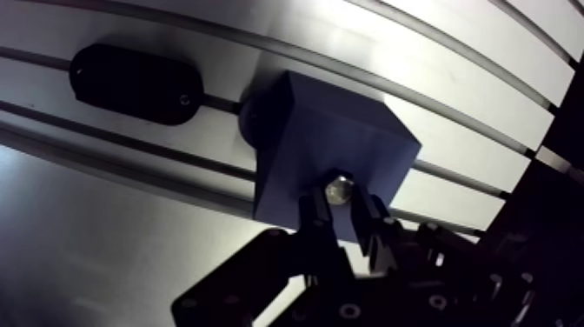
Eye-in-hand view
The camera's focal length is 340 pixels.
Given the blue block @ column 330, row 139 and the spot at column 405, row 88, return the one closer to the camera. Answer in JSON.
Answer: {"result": "blue block @ column 330, row 139"}
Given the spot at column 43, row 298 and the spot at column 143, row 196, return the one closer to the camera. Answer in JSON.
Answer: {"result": "spot at column 143, row 196"}
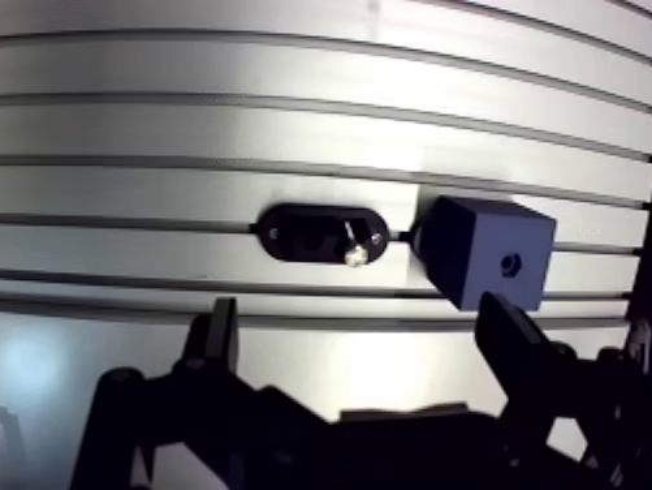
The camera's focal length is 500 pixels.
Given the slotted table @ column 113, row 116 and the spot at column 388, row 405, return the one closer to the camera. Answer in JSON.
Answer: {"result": "slotted table @ column 113, row 116"}
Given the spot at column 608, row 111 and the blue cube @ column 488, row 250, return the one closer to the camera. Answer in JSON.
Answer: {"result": "blue cube @ column 488, row 250"}
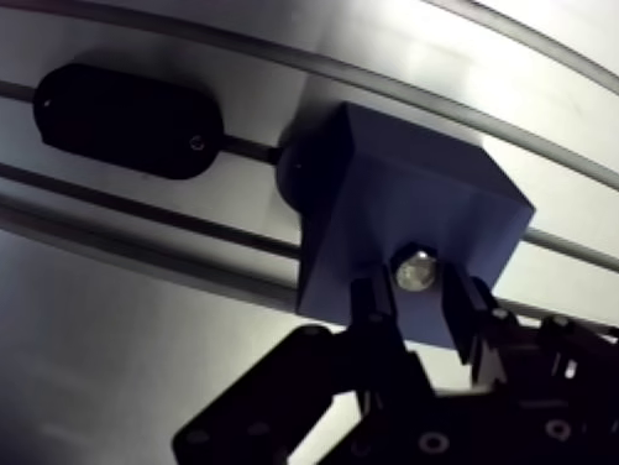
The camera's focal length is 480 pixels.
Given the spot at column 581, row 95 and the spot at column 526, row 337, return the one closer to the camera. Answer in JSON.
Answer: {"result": "spot at column 526, row 337"}
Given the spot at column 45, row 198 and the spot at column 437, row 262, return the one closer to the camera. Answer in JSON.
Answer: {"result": "spot at column 437, row 262"}
